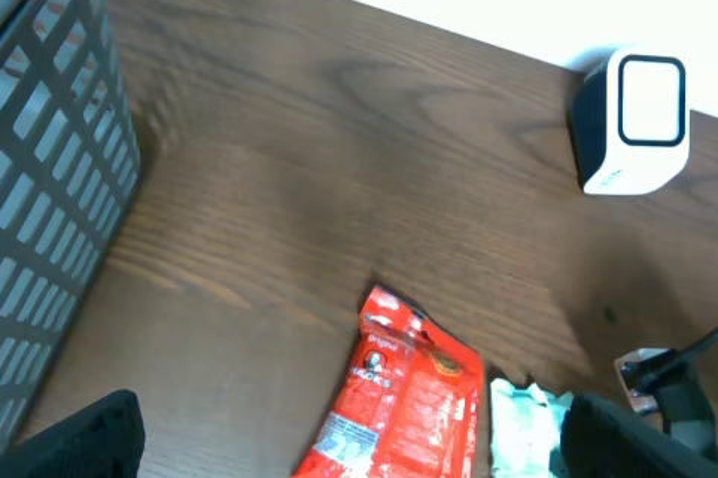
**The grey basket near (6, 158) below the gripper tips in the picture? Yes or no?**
No.

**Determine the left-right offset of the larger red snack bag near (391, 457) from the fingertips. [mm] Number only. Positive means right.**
+32

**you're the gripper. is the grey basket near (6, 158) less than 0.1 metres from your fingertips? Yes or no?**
No.

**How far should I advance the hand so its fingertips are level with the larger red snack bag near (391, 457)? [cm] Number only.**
18.5

